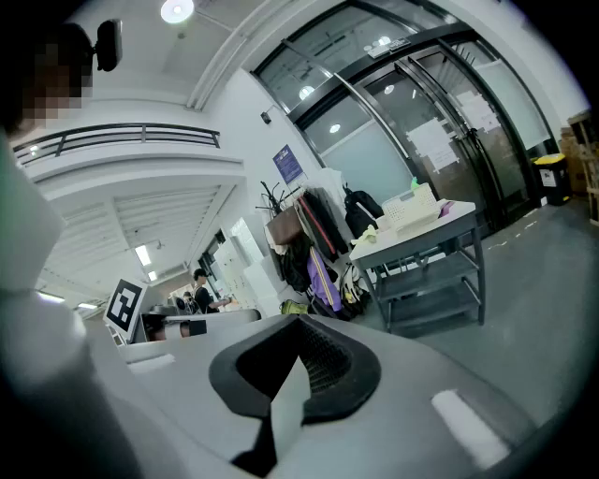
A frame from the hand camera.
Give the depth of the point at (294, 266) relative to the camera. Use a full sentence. The distance between the lens and the point at (294, 266) is 141cm.
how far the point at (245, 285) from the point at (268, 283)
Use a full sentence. The direct distance between the point at (245, 285) and the point at (268, 283) works out to 66cm.
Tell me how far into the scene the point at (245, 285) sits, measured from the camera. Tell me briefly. The point at (245, 285) is at a depth of 224cm.
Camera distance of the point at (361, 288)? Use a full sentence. The camera sees the point at (361, 288) at a depth of 144cm.
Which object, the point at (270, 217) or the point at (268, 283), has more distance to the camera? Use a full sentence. Of the point at (270, 217) and the point at (268, 283), the one sitting further away is the point at (268, 283).
